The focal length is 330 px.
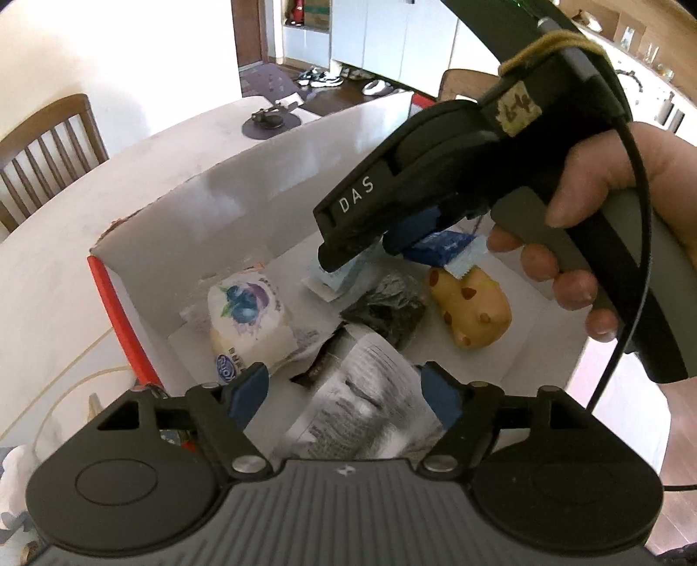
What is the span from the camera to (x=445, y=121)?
84 millimetres

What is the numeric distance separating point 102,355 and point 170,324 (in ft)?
0.26

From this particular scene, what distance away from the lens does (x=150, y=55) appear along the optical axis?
2.267 feet

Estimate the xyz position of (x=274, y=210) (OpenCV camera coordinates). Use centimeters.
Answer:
(-5.2, -5.8, 23.4)

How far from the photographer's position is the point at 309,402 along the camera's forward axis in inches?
8.00

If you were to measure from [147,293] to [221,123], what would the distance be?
0.33 metres

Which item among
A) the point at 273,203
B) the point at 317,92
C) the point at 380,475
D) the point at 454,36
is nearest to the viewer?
the point at 380,475

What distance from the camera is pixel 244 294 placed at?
0.660 feet

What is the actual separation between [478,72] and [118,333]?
2.472 ft

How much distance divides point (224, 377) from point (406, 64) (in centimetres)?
217.0

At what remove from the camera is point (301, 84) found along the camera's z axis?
211.5 cm

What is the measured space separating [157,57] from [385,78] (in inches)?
66.50

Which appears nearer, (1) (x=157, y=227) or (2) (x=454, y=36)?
(1) (x=157, y=227)

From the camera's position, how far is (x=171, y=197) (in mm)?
162

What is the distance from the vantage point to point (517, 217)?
0.12m

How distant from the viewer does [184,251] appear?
192 mm

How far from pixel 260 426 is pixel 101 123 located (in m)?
1.10

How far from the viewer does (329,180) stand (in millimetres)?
256

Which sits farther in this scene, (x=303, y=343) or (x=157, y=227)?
(x=303, y=343)

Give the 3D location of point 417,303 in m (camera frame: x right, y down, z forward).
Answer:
(0.051, 0.010, 0.224)

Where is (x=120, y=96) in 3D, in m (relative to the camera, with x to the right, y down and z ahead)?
(-0.720, -0.621, 0.720)

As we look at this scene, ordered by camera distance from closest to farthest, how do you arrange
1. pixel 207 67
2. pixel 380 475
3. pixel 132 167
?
pixel 380 475, pixel 132 167, pixel 207 67
